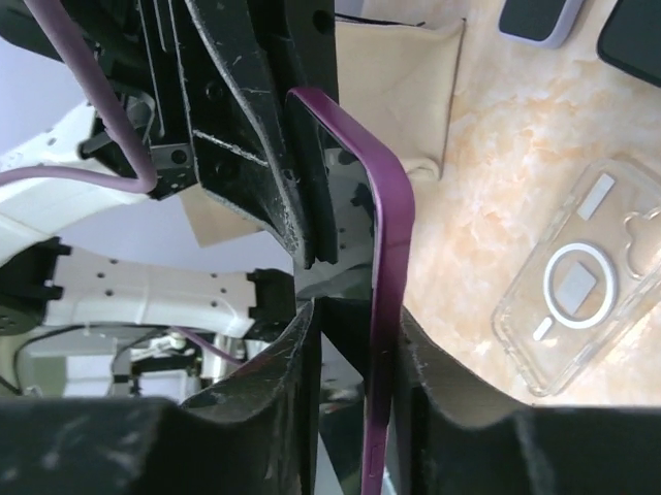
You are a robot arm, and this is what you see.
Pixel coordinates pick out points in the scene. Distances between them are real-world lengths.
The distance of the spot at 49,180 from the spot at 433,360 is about 0.299 metres.
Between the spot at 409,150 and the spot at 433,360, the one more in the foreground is the spot at 433,360.
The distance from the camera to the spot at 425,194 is 0.459 metres.
